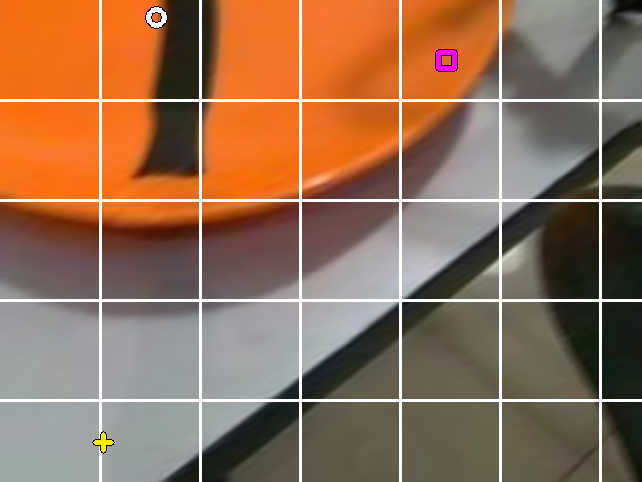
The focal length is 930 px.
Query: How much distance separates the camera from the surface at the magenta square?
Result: About 28.5 centimetres from the camera.
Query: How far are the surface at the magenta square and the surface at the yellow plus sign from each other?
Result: That's roughly 15.3 centimetres.
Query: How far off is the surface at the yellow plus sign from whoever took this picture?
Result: Maybe 20.6 centimetres.
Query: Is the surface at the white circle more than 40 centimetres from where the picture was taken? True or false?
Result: false
